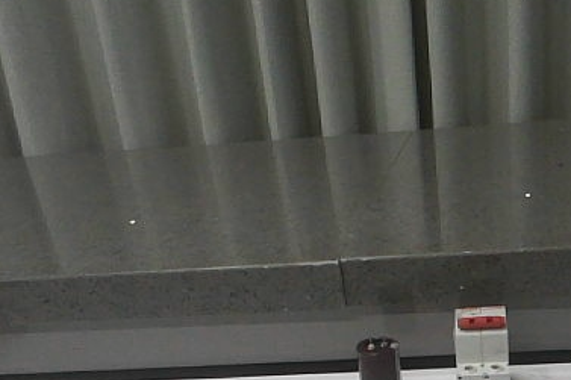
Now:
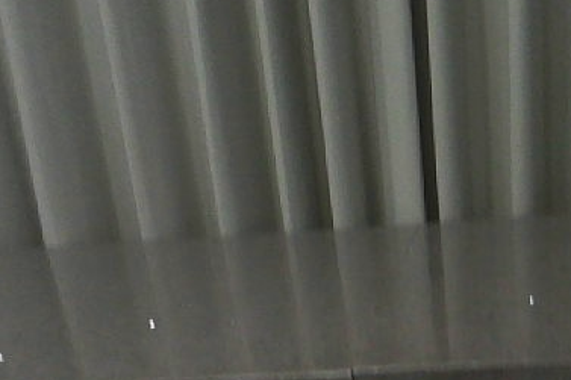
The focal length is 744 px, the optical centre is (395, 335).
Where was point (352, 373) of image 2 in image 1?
[339, 262]
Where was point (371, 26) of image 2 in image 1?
out of view
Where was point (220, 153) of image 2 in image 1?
[203, 56]
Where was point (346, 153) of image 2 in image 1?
[335, 57]
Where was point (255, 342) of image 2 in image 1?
[240, 235]
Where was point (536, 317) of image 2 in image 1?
[533, 209]
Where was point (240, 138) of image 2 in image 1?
[224, 40]
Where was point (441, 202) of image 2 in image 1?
[435, 110]
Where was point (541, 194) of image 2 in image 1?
[539, 102]
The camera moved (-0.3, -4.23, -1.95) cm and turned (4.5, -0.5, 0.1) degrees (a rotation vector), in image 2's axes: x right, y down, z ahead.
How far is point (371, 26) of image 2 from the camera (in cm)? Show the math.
Same point in image 1: out of view, so can't triangulate
Depth by eye: about 114.5 cm
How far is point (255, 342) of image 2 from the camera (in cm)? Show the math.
Same point in image 1: (240, 235)
Lens distortion: small
Without the rotation = (240, 235) rotated by (-4.5, 0.5, -0.1) degrees = (248, 294)
Shift in y = 294 - 342 = -48 px
Pixels from centre = 294 - 335 = -41 px
Depth = (focal length * move down - pixels from centre * move ahead) / shift = (744 * (-4.23) - (-41) * (-1.95)) / (-48) = (-3147.12 - 79.95) / (-48) = -3227.07 / (-48) = 67.2 cm
